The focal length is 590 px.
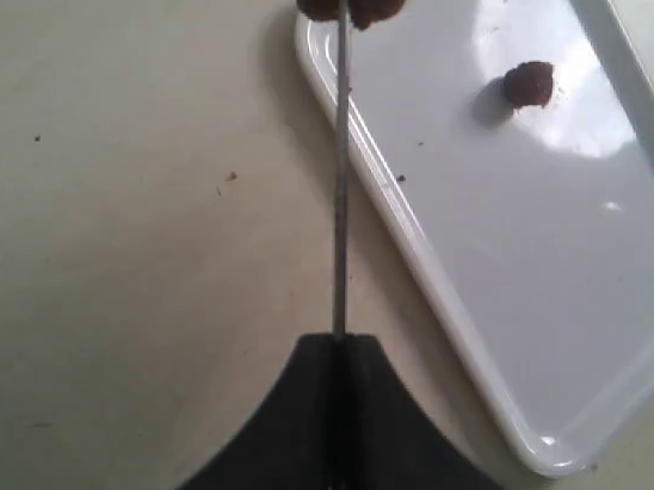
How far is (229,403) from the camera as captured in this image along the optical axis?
0.773 ft

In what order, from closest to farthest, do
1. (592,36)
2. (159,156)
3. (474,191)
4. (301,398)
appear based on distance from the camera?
(301,398) < (159,156) < (474,191) < (592,36)

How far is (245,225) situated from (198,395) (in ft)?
0.226

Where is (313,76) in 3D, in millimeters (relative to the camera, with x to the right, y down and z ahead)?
(-6, -73, 254)

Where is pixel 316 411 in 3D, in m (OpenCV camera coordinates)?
(-0.001, 0.024, 0.087)

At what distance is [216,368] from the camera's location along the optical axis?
0.770 ft

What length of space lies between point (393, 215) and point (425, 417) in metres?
0.181

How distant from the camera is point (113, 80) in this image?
230 millimetres

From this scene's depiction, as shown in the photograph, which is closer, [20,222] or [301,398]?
[301,398]

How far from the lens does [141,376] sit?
0.735ft

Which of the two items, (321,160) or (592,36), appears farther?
(592,36)

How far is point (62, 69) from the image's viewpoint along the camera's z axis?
223 mm

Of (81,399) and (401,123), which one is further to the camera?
(401,123)

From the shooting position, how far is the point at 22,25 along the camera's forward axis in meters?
0.219

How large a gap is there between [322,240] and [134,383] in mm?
94

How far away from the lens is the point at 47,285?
0.703ft

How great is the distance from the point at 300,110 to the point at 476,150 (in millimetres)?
94

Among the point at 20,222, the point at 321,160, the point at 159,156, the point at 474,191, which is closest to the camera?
the point at 20,222

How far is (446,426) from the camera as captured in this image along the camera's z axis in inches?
10.72

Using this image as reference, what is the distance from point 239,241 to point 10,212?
0.083 m

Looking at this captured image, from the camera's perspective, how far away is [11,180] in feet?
0.699

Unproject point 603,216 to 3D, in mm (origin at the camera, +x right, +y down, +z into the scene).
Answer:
(151, -16, 320)

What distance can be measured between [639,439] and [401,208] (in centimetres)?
18.4
